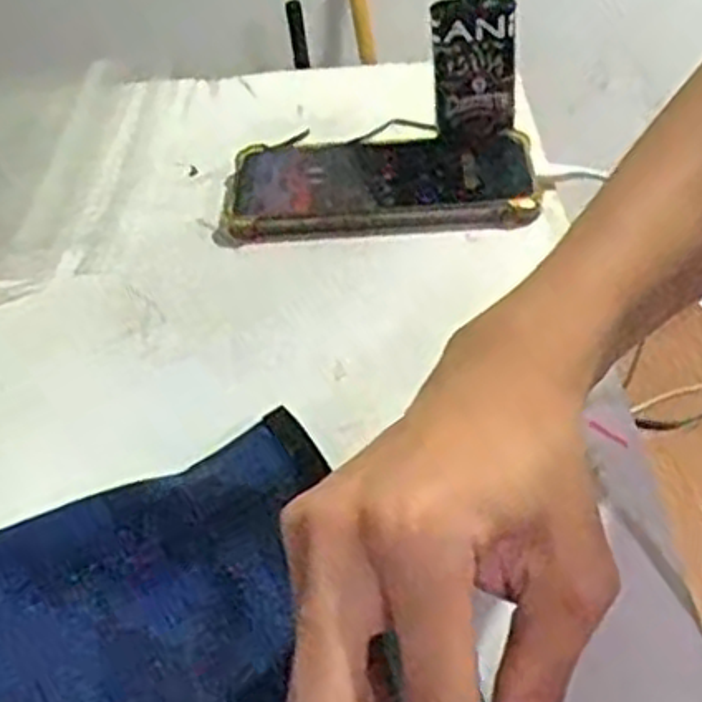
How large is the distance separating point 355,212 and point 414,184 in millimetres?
39

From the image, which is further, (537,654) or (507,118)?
(507,118)

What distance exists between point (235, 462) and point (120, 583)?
59mm

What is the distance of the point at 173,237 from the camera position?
525 mm

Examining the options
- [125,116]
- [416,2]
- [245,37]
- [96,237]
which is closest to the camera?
[96,237]

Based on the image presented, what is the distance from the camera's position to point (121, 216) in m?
0.54

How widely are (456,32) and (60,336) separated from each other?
0.849ft

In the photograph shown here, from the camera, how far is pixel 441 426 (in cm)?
26.2

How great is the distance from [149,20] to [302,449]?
130.5 centimetres

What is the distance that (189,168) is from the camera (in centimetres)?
57.9

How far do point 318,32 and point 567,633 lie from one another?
168.3cm

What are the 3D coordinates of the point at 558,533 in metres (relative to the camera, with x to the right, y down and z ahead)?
(0.054, 0.047, 0.247)

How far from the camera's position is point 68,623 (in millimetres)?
329

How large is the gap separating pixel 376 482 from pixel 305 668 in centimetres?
4.9

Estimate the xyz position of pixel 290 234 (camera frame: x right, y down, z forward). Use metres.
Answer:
(-0.031, -0.061, 0.508)

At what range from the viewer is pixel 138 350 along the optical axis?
0.45 m

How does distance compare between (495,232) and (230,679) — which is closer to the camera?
(230,679)

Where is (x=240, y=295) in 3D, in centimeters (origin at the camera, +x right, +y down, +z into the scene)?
(-5.4, -2.7, 48.2)

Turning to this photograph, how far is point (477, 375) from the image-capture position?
28.0 centimetres

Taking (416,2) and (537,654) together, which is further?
(416,2)

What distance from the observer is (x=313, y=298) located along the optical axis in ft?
1.54

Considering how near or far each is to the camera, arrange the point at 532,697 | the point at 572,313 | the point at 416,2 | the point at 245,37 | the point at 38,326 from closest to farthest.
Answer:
1. the point at 532,697
2. the point at 572,313
3. the point at 38,326
4. the point at 245,37
5. the point at 416,2

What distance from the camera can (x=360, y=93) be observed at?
63.4 cm
